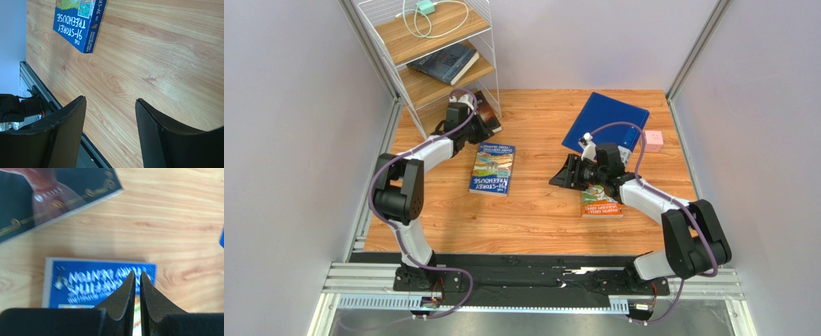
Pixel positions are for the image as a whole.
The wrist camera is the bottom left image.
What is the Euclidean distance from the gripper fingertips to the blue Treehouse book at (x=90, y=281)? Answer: about 6.6cm
